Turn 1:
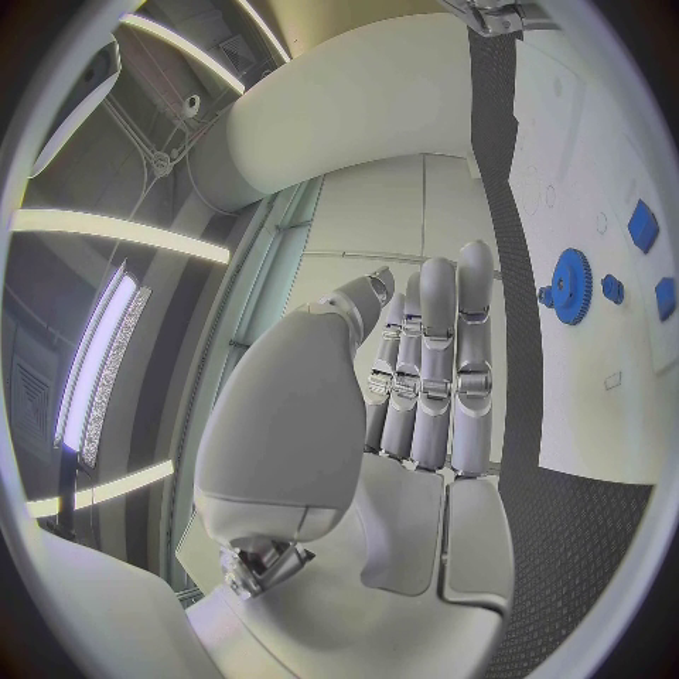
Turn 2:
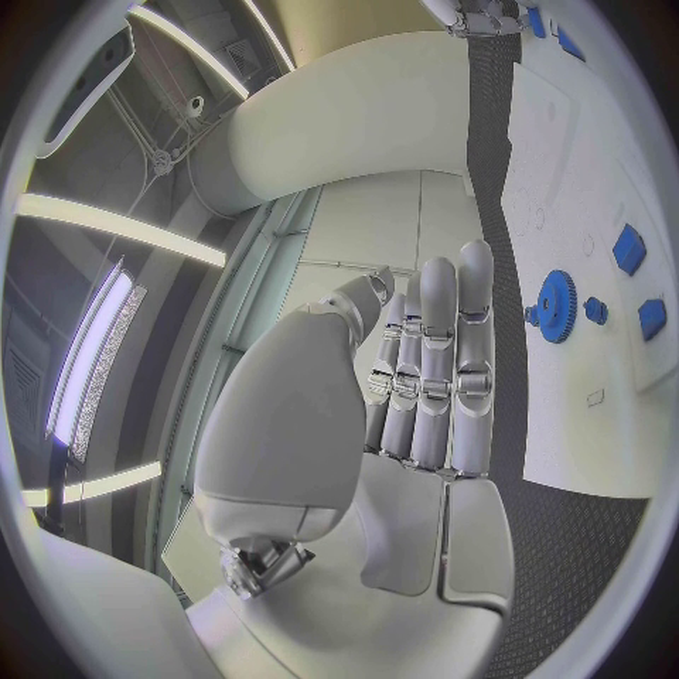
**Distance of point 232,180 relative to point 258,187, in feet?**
0.8

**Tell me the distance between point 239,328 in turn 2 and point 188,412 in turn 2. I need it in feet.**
2.9

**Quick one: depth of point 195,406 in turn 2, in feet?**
5.3

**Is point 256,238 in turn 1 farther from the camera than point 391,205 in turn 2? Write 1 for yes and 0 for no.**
1

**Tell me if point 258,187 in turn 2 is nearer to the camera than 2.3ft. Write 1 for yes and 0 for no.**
0

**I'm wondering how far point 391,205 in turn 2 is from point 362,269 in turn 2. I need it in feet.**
1.7

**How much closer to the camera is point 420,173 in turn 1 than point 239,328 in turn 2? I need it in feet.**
1.7

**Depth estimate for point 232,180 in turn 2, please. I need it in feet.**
4.0

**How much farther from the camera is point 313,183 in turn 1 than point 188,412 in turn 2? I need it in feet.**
1.0

